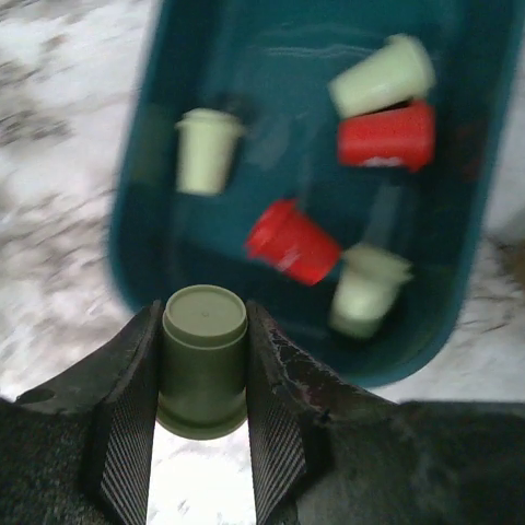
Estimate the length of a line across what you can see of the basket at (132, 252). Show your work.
Actual span: about 16.4 cm
Edge pixels: (129, 124), (486, 203)
Apparent span = sqrt((486 - 129)^2 + (203 - 124)^2) = 366 px
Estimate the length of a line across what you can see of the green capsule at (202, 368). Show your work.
Actual span: about 4.5 cm
Edge pixels: (201, 439), (204, 284)
Apparent span = sqrt((204 - 201)^2 + (439 - 284)^2) = 155 px
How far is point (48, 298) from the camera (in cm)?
29.0
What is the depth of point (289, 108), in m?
0.257
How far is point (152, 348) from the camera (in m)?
0.105
